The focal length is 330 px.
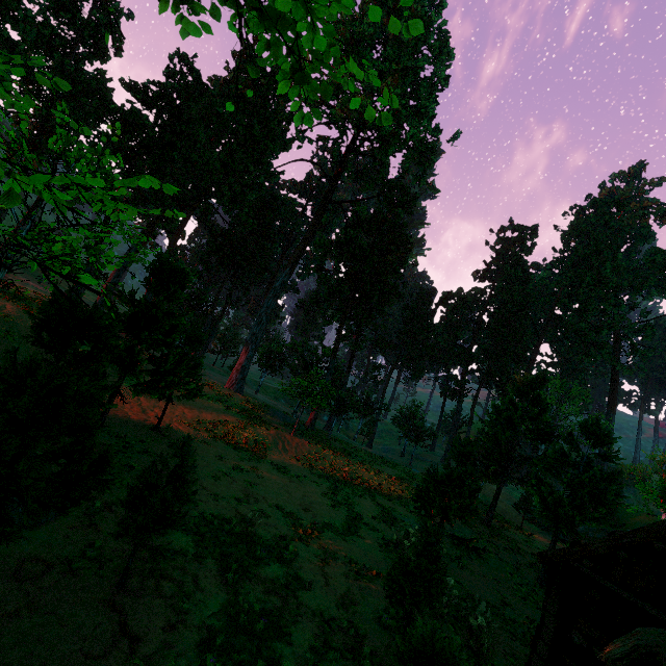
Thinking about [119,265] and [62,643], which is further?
[119,265]

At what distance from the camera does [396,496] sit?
77.6 feet

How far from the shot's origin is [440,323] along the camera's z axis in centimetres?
5303

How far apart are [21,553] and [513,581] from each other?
19.5 meters

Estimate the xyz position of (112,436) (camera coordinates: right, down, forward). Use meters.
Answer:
(-10.36, 4.87, 15.67)

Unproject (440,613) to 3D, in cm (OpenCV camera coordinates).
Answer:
(373, 971, 1153)

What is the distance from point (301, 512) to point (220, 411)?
12817 mm

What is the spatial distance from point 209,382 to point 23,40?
30.7 metres

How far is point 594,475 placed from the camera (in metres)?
16.0

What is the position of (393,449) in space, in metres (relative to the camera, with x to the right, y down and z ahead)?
(8.69, 16.56, 47.53)

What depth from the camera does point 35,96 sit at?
110 ft

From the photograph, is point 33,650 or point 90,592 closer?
point 33,650

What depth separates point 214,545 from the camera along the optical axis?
10.9 m

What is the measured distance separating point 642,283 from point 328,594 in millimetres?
57082

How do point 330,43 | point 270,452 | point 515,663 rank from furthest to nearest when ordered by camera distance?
point 270,452
point 515,663
point 330,43

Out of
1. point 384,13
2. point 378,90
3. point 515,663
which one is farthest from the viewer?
point 384,13

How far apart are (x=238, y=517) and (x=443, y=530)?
8.11 m

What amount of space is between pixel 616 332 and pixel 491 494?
33751mm

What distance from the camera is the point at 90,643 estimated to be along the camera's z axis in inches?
255

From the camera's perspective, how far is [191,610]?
8.09 m

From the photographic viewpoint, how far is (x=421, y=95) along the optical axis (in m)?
33.0

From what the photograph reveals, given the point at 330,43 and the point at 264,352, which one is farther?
the point at 264,352

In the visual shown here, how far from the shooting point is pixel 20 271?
43.0m
